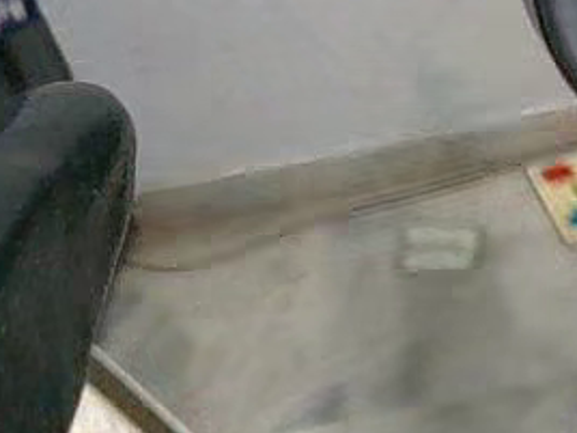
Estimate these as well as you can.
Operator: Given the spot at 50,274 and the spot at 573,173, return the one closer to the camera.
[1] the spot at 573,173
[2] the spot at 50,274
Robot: [2] the spot at 50,274
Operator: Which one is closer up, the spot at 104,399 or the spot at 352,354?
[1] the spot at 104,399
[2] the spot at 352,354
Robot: [1] the spot at 104,399
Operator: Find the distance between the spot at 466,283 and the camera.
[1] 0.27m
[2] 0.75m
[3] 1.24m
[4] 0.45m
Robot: [3] 1.24m
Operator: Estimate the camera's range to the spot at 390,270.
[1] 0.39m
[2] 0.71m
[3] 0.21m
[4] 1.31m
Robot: [4] 1.31m
